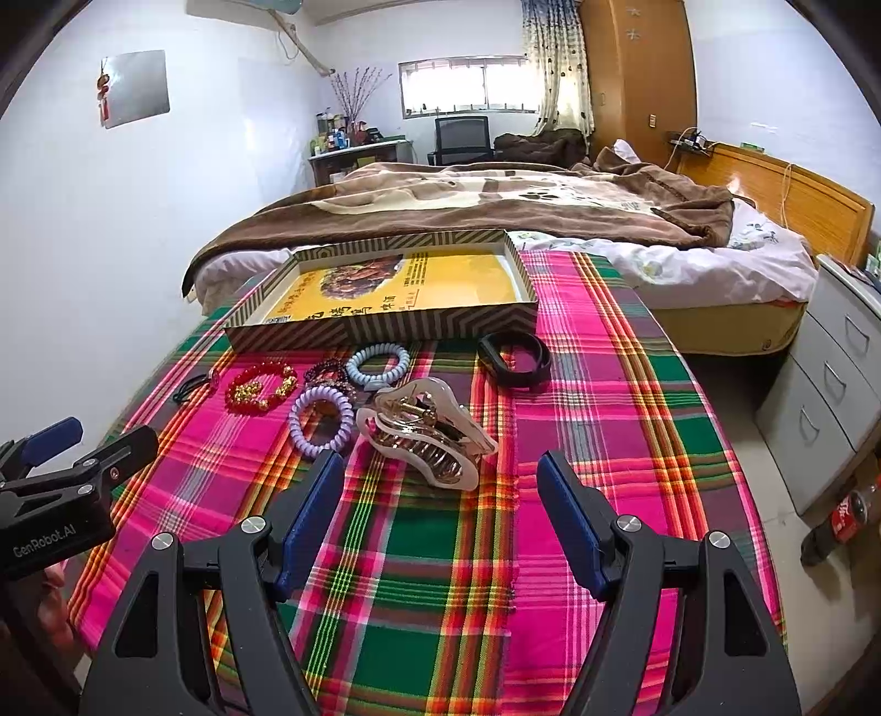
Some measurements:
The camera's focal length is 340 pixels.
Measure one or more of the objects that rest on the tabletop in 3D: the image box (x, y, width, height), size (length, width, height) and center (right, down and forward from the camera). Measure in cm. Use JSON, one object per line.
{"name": "hair claw clip", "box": [356, 377, 142, 114], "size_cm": [8.5, 4.0, 4.3], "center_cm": [-0.9, 4.5, 20.1]}
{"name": "purple coil hair tie", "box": [289, 386, 65, 73], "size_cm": [5.0, 4.5, 2.4], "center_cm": [-8.4, 4.5, 22.6]}

